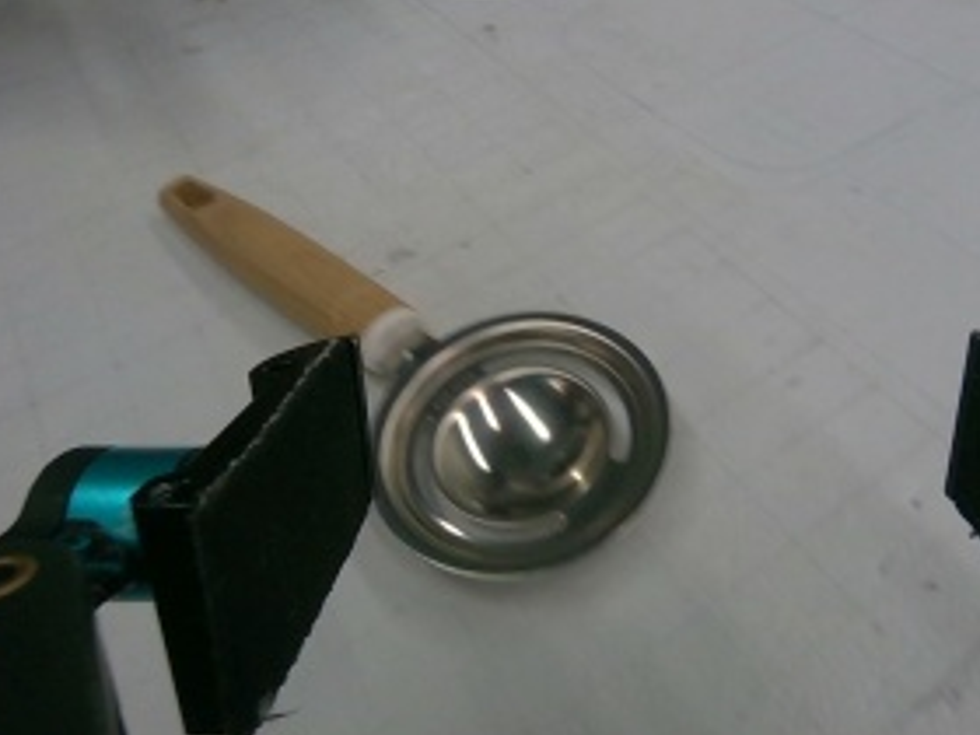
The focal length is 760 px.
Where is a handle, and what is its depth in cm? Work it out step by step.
Position in the image: (316, 285)
Edges: (255, 290), (294, 232)
Size in pixels = √((294 − 255)² + (290 − 232)²) = 70 px
Actual size ≈ 2.1 cm
Distance = focal length × actual size ÷ size in pixels = 760 × 2.1 ÷ 70 = 22.8 cm
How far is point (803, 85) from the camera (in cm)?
28.9
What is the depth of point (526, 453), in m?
0.179
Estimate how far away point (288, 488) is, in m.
0.078
